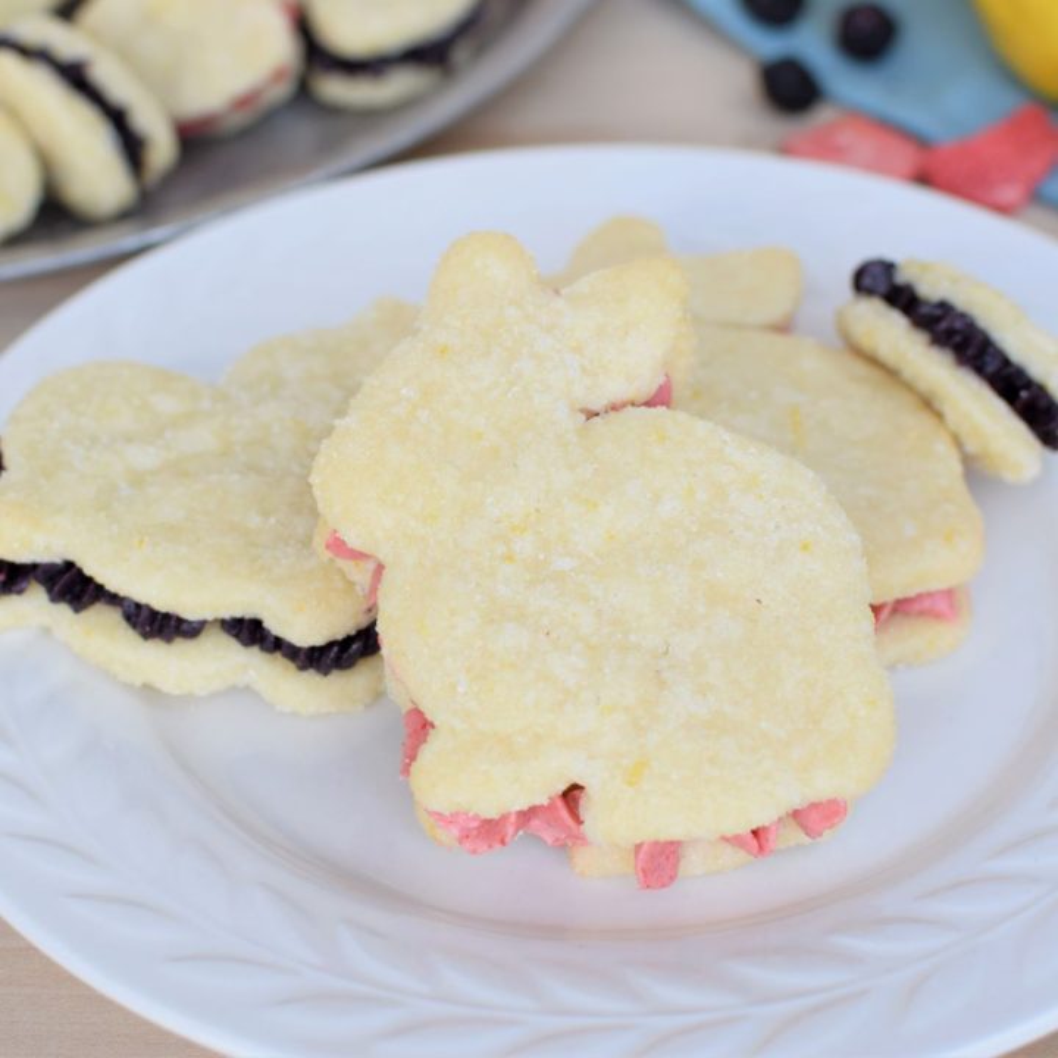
Give me the depth of the shortbread cookie at (x=600, y=579). [cm]
=> 27.9
Give me the depth of point (x=1036, y=573). [cm]
=> 32.5
Give me the depth of point (x=329, y=559). [cm]
=> 30.0
Give me the depth of point (x=782, y=789). [cm]
=> 26.9
Give me the depth of point (x=232, y=328). [cm]
=> 36.1
Calculate the distance from the shortbread cookie at (x=600, y=579) to point (x=782, y=789). [cm]
=> 3.3
